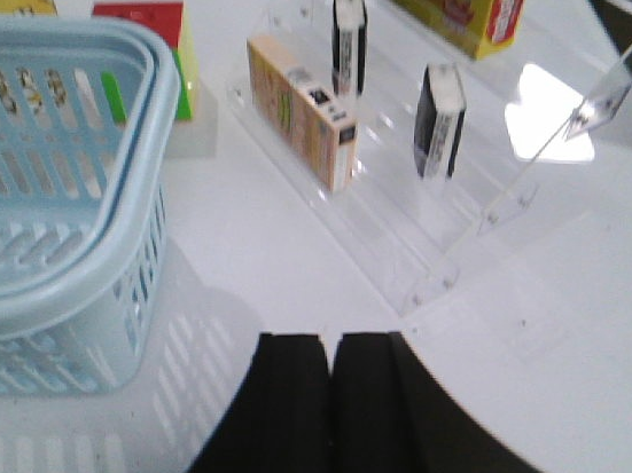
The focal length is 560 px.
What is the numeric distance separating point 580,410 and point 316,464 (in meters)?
0.399

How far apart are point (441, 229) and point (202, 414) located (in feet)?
0.841

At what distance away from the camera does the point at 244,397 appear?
9.2cm

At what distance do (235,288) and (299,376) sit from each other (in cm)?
37.4

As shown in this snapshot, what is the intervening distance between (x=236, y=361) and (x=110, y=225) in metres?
0.193

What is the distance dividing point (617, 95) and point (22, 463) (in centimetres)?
46.1

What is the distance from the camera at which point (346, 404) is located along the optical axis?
0.093 m

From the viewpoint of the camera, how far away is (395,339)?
0.111 m

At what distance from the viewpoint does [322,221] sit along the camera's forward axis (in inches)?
20.11

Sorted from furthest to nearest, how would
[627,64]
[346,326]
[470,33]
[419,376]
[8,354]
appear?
[346,326] > [470,33] > [627,64] > [8,354] > [419,376]

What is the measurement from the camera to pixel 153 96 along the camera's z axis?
326 mm

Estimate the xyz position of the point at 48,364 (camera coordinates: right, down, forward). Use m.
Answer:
(-0.156, 0.075, 0.336)

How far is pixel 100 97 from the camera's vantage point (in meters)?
0.403

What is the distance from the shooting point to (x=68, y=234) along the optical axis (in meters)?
0.486

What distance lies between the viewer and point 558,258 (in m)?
0.494

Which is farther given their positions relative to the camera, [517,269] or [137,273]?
[517,269]

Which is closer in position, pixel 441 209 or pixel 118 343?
pixel 118 343

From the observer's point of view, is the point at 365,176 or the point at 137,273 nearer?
the point at 137,273

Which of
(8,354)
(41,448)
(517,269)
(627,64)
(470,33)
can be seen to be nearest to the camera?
(8,354)

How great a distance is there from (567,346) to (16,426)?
40.6 cm

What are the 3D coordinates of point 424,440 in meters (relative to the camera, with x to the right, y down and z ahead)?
(0.015, 0.028, 0.080)

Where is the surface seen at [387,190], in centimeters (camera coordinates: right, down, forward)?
(6.8, -4.4, 53.5)

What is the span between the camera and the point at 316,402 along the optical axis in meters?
0.092
